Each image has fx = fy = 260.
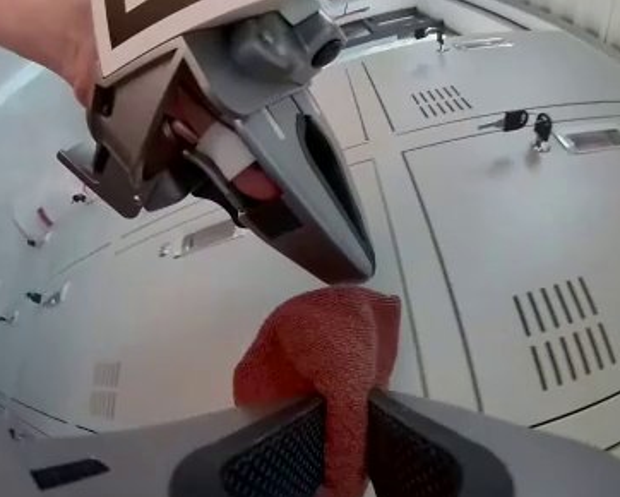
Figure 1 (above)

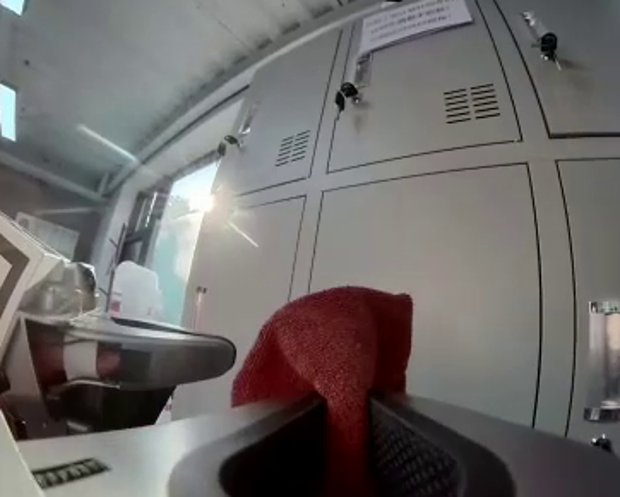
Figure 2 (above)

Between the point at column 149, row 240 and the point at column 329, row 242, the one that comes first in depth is the point at column 329, row 242.
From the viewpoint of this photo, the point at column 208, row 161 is 105 inches away.
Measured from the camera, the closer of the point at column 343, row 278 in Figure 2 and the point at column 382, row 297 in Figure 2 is the point at column 382, row 297 in Figure 2.
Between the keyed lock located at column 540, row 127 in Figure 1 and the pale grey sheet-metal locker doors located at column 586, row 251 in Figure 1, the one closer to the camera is the pale grey sheet-metal locker doors.
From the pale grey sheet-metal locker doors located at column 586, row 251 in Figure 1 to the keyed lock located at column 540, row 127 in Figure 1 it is 5 inches.
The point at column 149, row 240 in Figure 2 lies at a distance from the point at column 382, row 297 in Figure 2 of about 138 inches.
